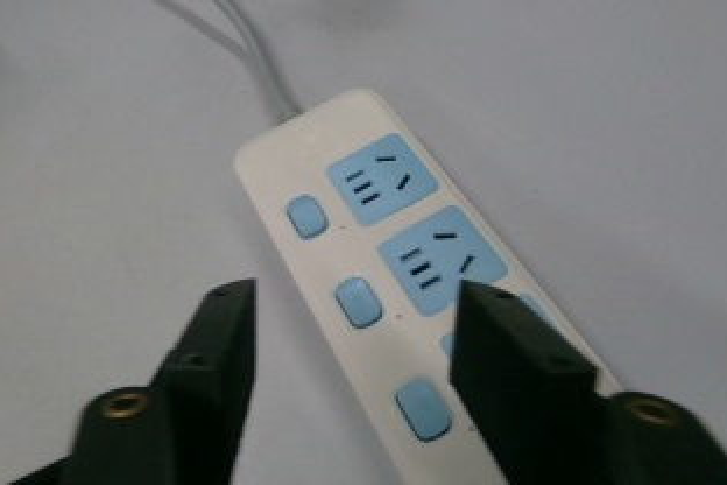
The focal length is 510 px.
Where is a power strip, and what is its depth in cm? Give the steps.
Location: (383, 236)
Endpoints: (343, 366), (498, 239)
Apparent size = √((498 - 343)² + (366 - 239)²) = 200 px
Actual size ≈ 7.0 cm
Distance = focal length × actual size / apparent size = 510 × 7.0 / 200 = 17.9 cm
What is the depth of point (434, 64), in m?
0.254
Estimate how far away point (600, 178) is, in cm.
20.9
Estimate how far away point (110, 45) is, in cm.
31.5
